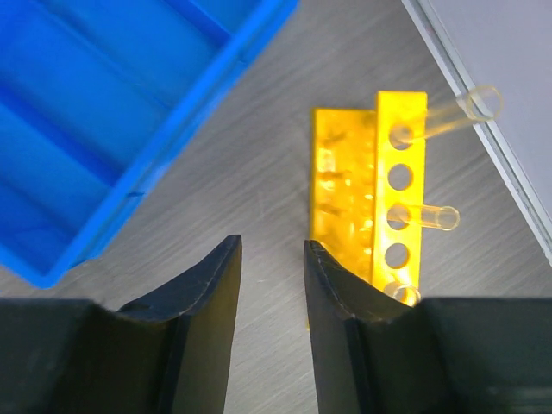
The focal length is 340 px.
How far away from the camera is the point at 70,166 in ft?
1.106

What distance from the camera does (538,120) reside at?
0.317 m

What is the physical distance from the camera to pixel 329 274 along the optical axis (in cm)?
10.0

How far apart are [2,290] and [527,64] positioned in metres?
0.548

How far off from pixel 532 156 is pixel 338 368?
15.25 inches

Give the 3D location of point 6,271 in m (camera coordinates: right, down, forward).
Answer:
(-0.278, 0.066, 0.342)

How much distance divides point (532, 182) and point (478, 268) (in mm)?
110

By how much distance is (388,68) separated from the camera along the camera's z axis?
351 mm

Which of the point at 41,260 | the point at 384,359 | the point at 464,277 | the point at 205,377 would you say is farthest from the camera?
the point at 464,277

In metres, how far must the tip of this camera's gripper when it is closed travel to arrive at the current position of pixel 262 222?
0.206

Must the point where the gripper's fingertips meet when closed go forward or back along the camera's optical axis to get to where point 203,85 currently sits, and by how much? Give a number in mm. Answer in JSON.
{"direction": "forward", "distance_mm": 107}

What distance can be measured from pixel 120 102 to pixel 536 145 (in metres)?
0.421

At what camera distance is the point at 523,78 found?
305 mm

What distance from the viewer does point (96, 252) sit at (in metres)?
0.331

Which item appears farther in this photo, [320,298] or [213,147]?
[213,147]

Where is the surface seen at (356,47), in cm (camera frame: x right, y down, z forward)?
(8.2, -16.5, 34.7)

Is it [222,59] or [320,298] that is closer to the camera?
[320,298]

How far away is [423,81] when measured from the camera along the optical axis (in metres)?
0.354

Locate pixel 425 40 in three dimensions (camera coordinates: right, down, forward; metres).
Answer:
(0.155, -0.174, 0.350)

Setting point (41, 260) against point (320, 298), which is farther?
point (41, 260)

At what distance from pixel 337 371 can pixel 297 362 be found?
1.080 feet

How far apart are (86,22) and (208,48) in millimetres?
120

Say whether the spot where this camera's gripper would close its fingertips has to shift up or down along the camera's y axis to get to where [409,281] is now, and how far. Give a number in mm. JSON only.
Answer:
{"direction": "down", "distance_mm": 43}

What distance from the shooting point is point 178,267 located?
0.353m

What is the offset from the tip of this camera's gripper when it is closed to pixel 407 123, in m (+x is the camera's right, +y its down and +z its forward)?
(0.104, -0.083, 0.113)

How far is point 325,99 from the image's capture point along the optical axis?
1.146ft

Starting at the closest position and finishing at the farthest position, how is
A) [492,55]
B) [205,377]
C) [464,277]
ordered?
[205,377] → [492,55] → [464,277]
